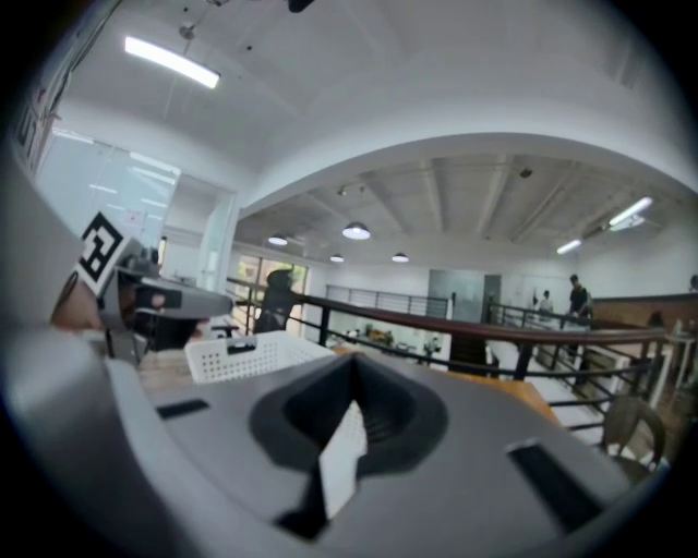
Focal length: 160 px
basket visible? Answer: Yes
